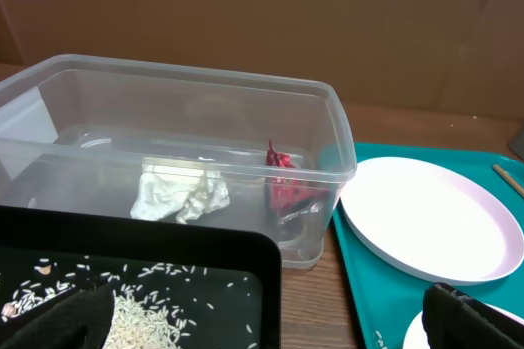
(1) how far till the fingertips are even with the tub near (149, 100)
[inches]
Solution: 12.6 inches or so.
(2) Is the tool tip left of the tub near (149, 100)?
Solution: No
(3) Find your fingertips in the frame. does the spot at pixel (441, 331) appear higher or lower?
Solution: In the frame, the spot at pixel (441, 331) appears lower than the fingertips.
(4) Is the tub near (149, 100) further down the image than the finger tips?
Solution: No.
